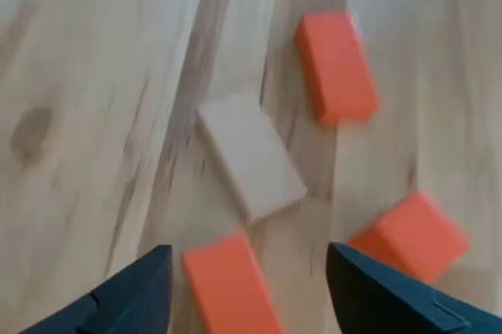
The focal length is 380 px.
If a horizontal line sweeps up the photo from its bottom edge, which would it touch first, the red bar or the wooden block near column 252, row 159?
The red bar

If a banner gradually covered the image from the bottom up, which of the red bar or the wooden block near column 252, row 159 would be hidden first?
The red bar

